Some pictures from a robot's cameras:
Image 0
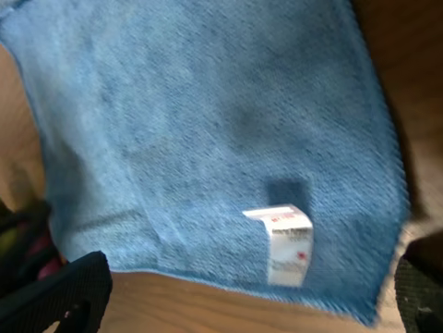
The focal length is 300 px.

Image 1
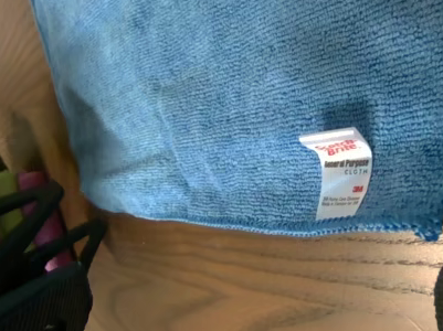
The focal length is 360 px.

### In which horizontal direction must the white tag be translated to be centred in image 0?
left

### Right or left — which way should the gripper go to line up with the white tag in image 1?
right

